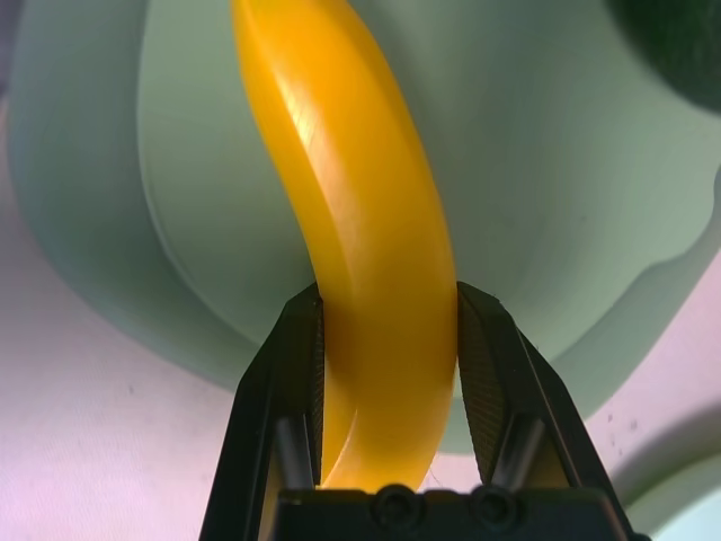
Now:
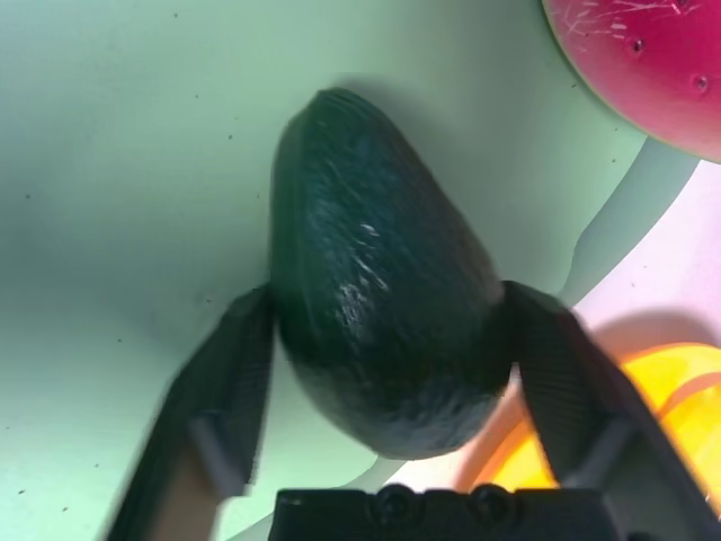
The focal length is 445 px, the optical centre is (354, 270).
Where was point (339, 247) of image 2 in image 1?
out of view
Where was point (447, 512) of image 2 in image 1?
on the gripper
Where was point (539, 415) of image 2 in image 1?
on the gripper
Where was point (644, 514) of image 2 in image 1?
on the gripper
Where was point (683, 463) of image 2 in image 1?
on the gripper
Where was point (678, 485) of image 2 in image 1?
on the gripper
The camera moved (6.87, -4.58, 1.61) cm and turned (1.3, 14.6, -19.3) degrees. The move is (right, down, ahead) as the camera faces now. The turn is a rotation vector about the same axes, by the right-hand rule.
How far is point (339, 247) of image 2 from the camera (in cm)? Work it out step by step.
In image 1: out of view, so can't triangulate
Depth ≈ 9.5 cm
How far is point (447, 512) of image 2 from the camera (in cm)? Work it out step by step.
In image 1: it moves with the camera, so can't triangulate
Depth ≈ 6.0 cm
